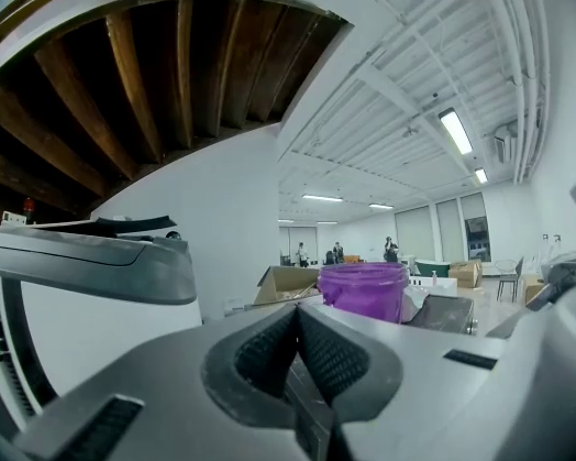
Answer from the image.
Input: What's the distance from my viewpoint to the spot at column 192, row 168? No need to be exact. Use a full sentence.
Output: From where the picture was taken, the spot at column 192, row 168 is about 1.3 m away.
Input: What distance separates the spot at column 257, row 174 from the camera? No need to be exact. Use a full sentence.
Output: The camera is separated from the spot at column 257, row 174 by 1.6 m.
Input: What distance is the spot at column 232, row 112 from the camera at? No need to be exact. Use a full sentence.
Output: Looking through the camera, the spot at column 232, row 112 is about 1.2 m away.
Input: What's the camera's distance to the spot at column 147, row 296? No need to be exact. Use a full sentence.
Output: The spot at column 147, row 296 lies at roughly 0.2 m from the camera.
